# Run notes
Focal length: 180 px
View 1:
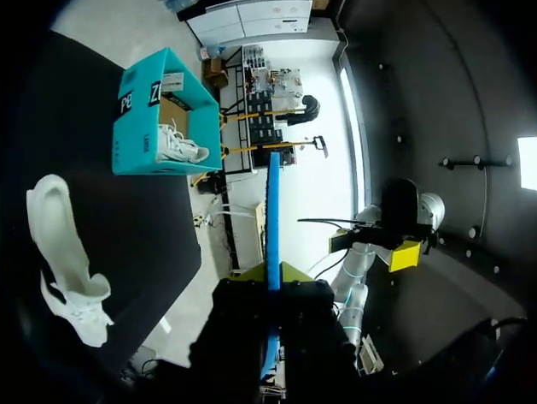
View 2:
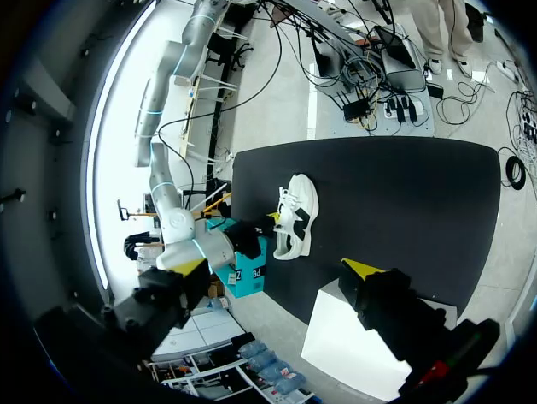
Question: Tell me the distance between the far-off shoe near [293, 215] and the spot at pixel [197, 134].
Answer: 3.44 m

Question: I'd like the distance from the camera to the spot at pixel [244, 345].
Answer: 2.16 m

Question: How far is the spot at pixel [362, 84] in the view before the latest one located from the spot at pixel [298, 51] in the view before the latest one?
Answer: 1.40 m

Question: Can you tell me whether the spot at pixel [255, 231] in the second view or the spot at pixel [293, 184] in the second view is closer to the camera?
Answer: the spot at pixel [255, 231] in the second view

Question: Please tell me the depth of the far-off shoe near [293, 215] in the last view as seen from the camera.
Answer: 0.55 m

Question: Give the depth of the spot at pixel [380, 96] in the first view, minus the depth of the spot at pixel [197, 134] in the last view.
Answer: -0.80 m

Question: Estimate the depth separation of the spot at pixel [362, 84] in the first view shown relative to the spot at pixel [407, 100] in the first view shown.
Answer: 0.58 m

